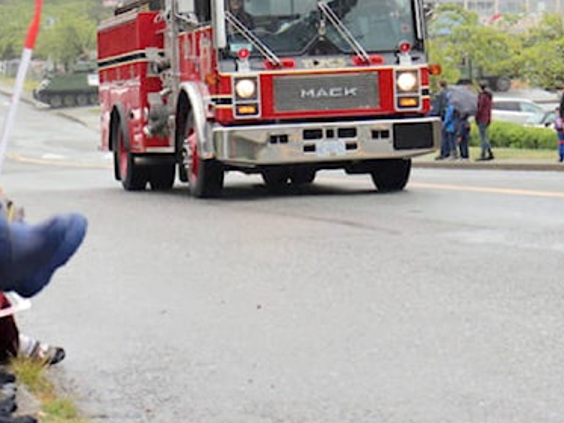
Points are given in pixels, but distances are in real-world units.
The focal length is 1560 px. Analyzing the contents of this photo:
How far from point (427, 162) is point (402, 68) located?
14.1 metres

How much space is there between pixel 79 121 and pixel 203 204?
54.9 metres

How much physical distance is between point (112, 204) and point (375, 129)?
10.2ft

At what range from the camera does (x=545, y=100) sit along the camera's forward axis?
72467 mm

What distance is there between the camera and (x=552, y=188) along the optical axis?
18.2 metres

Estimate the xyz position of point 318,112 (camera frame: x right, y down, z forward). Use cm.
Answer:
(40, -109, 1722)

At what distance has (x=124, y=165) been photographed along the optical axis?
2144 centimetres

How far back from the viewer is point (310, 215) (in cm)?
1487

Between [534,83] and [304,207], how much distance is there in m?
49.6

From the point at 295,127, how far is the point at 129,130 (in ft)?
14.4

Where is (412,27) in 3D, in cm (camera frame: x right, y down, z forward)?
(146, -207, 1759)

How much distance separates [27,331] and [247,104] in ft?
29.6

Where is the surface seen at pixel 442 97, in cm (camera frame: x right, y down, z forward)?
(328, -235, 3226)

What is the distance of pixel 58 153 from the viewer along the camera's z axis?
4595 centimetres

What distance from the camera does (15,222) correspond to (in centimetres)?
397

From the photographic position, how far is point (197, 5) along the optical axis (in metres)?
17.1

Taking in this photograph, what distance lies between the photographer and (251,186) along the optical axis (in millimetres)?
20578

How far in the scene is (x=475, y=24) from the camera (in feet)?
176
